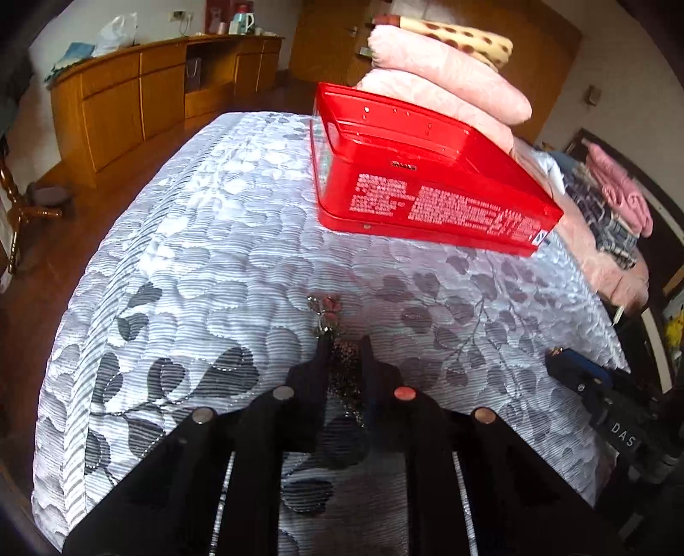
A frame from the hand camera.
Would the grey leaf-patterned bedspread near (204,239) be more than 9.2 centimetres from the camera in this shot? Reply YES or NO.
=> YES.
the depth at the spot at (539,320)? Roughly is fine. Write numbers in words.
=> Eighteen centimetres.
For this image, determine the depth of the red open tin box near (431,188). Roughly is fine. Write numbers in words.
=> Sixteen centimetres.
